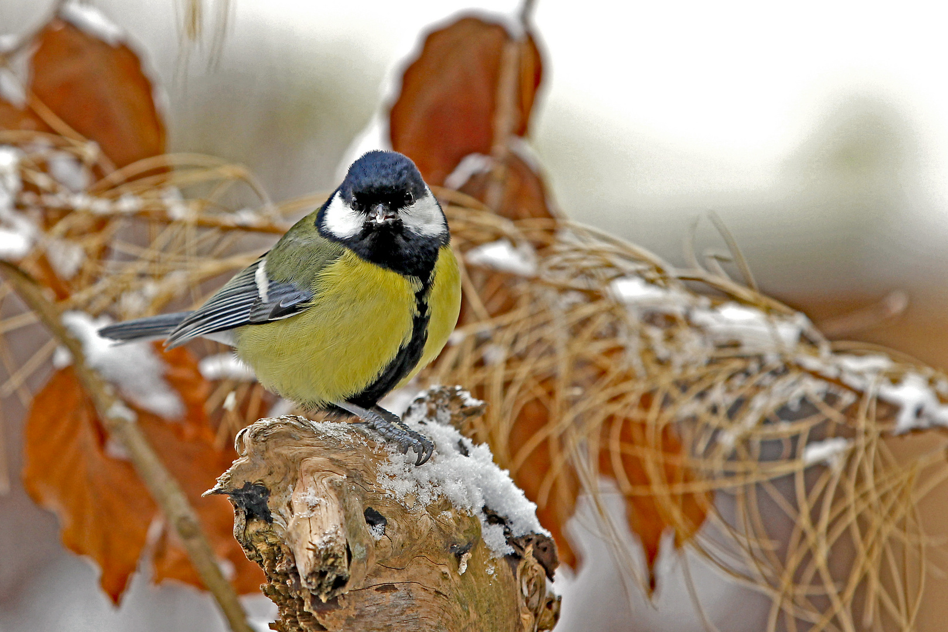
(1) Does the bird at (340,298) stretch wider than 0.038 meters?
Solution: Yes
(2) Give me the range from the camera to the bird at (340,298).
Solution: Approx. 12.3 inches
